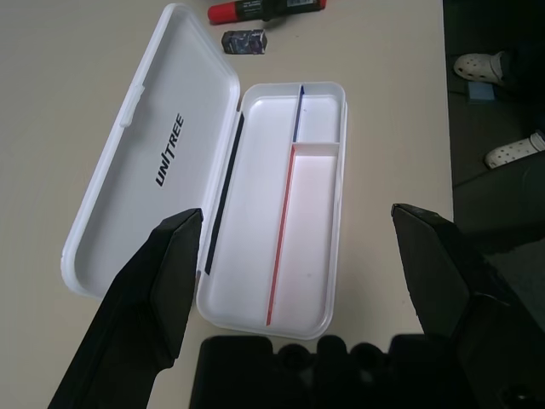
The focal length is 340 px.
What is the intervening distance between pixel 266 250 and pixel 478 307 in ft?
0.525

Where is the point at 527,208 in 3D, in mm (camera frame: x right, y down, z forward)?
(269, 5, 350)

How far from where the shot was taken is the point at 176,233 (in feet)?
0.328

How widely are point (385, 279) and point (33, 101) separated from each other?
367 millimetres

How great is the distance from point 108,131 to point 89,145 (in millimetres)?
20

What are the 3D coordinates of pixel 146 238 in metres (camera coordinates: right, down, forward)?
(-0.072, 0.020, 0.194)

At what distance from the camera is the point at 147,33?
1.179 feet

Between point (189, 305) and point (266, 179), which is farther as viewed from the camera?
point (266, 179)

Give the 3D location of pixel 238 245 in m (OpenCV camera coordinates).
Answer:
(-0.023, 0.029, 0.233)

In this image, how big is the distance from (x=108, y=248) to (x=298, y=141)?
0.519 feet

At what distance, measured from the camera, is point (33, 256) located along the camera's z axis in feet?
0.848

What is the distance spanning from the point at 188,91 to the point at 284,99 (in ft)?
0.281

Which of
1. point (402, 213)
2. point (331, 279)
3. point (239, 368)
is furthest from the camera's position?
point (331, 279)

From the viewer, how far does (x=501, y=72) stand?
1077 millimetres

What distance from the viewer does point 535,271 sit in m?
0.847

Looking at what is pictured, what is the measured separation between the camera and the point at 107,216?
173 millimetres

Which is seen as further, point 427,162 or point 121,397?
point 427,162

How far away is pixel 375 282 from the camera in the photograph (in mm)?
210

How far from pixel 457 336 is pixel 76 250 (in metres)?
0.155

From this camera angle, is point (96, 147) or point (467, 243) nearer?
point (467, 243)

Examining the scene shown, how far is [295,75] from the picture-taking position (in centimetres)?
30.3

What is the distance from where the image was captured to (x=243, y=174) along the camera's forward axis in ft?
0.847

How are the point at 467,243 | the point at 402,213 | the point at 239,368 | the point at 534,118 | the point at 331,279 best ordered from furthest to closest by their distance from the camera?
the point at 534,118 → the point at 331,279 → the point at 402,213 → the point at 467,243 → the point at 239,368
